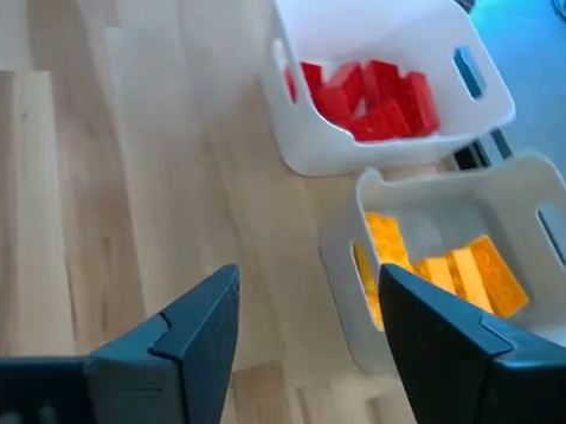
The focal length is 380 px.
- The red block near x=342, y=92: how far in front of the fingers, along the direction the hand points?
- Approximately 26.9 centimeters.
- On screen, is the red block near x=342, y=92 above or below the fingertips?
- The red block near x=342, y=92 appears above the fingertips in the picture.
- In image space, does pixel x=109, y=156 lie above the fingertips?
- Yep.
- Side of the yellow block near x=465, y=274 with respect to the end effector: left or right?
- Pretty sure it's right.
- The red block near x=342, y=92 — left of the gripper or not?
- nope
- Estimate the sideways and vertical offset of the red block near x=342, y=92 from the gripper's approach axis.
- The alignment correction needed for the red block near x=342, y=92 in the end effector's frame is 4.8 centimeters to the right and 3.7 centimeters up.
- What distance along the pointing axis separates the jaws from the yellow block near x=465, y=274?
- I'd say 17.2 centimeters.
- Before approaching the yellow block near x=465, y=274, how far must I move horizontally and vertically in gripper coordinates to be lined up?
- You'd move 13.9 centimeters to the right and 9.5 centimeters down.
